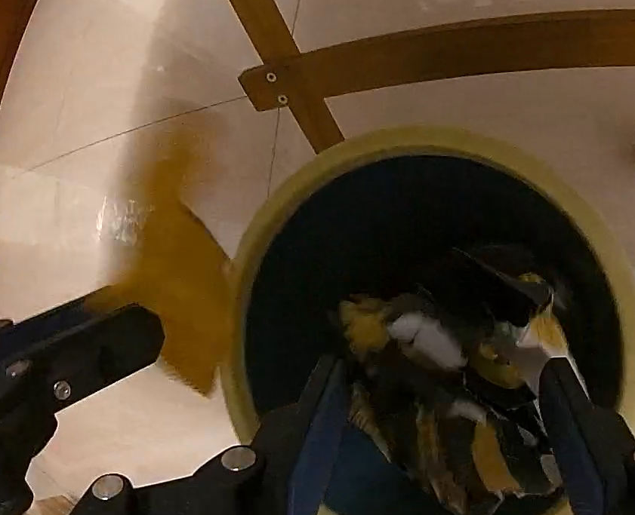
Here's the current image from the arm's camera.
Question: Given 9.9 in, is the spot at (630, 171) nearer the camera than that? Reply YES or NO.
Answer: NO

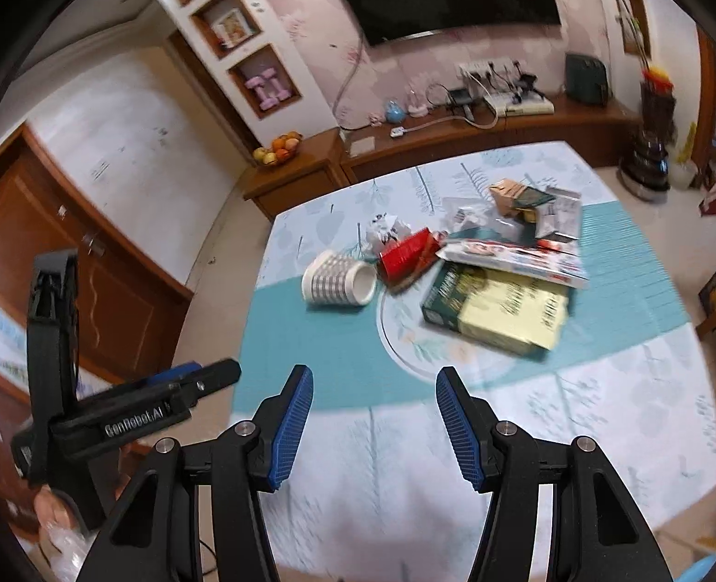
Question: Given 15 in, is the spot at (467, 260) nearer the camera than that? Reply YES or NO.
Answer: YES

